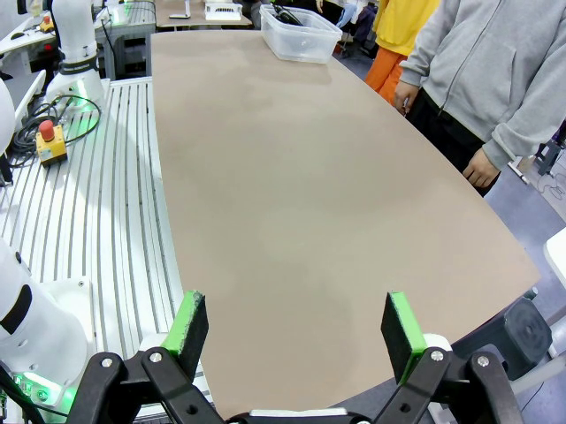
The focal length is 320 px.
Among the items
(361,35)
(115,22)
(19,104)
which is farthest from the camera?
(361,35)

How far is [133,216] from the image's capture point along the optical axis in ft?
1.925

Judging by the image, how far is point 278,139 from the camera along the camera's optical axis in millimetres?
585

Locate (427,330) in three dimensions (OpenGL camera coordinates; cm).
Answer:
(18.2, -14.1, -36.4)

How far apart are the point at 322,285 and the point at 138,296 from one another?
30.5cm

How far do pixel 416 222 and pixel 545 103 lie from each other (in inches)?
21.61

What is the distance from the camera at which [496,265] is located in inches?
18.25

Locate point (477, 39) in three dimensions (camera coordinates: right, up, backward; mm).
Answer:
(538, 505, -676)

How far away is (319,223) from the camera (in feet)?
1.501

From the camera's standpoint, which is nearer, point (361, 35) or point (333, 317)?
point (333, 317)

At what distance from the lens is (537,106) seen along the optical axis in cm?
60.3

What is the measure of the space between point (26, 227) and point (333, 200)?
617mm

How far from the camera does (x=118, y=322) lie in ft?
1.452

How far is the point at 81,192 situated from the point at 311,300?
1.823ft

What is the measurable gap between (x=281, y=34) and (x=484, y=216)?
27.92 inches

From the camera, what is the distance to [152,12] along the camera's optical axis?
1.812 m

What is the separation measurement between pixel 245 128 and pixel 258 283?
334 millimetres

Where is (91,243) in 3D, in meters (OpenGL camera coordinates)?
(-0.364, -0.044, -0.529)

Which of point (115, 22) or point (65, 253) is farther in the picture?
point (115, 22)

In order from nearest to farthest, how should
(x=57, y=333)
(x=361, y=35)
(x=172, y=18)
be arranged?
(x=57, y=333), (x=172, y=18), (x=361, y=35)

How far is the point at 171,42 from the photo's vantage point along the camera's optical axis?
890mm

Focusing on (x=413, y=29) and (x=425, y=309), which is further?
(x=413, y=29)

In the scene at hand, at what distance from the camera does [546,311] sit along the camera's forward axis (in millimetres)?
1500
